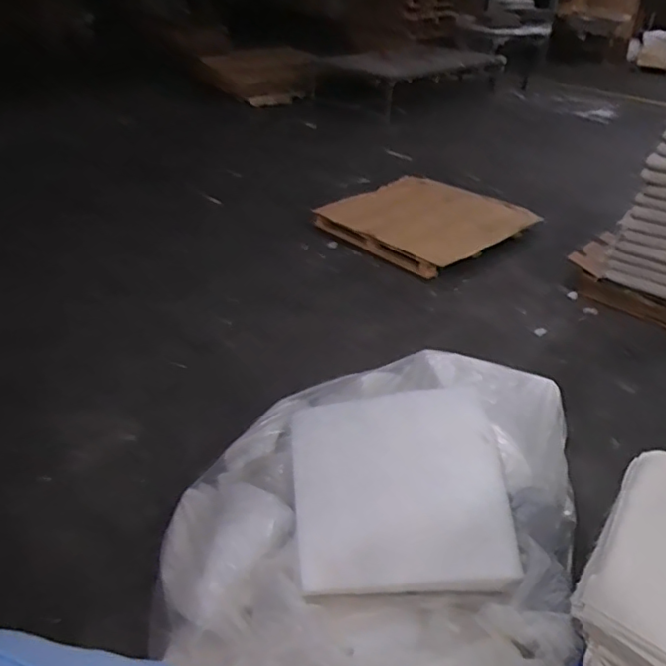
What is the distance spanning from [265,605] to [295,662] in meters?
0.209

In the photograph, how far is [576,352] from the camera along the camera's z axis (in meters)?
2.655

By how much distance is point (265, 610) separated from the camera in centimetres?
127.2

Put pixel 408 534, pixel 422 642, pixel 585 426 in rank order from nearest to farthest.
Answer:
1. pixel 422 642
2. pixel 408 534
3. pixel 585 426

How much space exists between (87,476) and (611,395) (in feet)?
6.964

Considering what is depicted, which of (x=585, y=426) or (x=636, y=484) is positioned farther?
(x=585, y=426)

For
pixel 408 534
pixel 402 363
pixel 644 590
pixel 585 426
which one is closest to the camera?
pixel 644 590

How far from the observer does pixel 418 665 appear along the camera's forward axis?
116.0 centimetres

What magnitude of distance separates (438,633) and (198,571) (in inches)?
22.48

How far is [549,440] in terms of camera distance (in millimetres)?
1686

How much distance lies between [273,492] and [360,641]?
44.8cm

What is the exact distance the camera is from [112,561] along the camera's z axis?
6.323 feet

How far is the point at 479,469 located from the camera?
148.6 centimetres

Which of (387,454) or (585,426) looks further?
(585,426)

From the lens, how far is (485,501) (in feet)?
4.737

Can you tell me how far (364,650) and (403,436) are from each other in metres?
0.512

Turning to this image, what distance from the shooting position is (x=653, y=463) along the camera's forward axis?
1254 mm

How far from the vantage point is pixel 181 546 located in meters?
1.527

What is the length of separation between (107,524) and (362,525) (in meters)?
1.021

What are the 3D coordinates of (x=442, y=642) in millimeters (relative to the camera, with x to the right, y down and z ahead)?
(236, 667, 1220)

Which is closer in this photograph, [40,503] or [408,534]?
[408,534]

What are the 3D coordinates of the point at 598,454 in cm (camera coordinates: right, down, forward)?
(105.4, 48.3, 224.7)

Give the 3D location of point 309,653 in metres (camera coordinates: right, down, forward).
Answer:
(-0.047, 0.650, 1.149)
